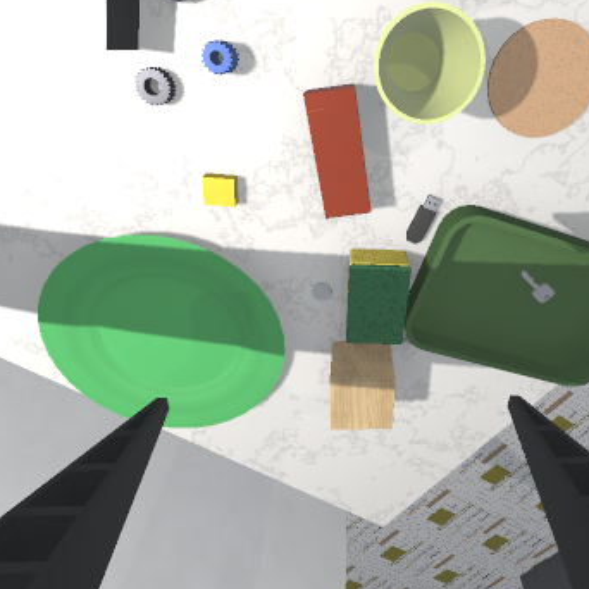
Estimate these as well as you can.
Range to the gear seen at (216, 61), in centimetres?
32.2 centimetres, roughly.

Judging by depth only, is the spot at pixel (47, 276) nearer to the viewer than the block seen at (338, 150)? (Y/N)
N

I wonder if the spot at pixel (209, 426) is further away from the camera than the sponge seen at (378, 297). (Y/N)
Y

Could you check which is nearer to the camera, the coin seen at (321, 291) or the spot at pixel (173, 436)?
The coin seen at (321, 291) is closer to the camera.

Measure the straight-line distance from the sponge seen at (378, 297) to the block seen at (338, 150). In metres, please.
Somewhere around 0.138 metres.

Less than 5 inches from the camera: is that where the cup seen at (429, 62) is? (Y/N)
N

